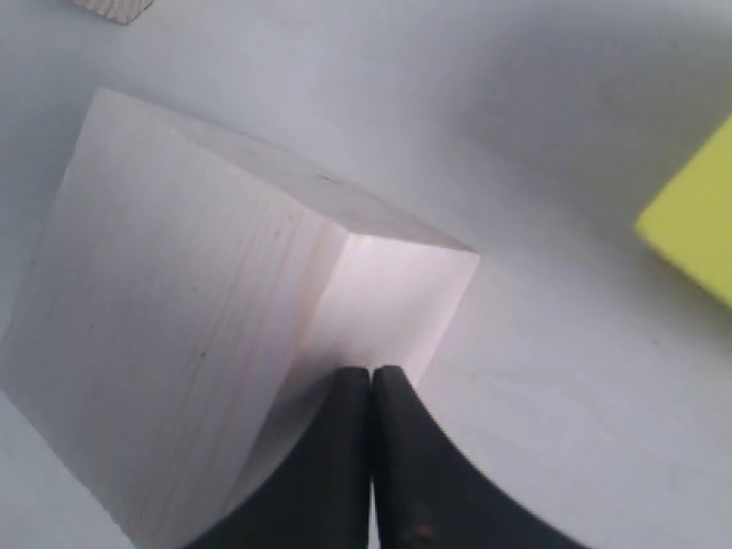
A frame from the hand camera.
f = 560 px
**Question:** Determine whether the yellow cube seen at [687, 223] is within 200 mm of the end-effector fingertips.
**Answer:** yep

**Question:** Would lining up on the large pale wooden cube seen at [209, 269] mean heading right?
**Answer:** nope

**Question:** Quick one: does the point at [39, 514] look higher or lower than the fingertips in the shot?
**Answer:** lower

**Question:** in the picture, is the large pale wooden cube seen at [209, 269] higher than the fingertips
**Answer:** yep

